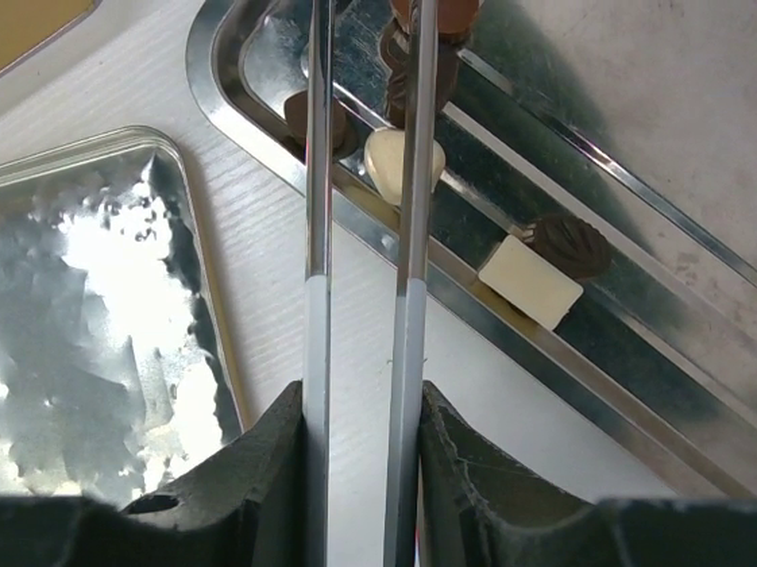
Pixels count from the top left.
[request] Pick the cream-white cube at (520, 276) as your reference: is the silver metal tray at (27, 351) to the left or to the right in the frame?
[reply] left
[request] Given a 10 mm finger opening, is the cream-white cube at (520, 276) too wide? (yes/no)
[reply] yes
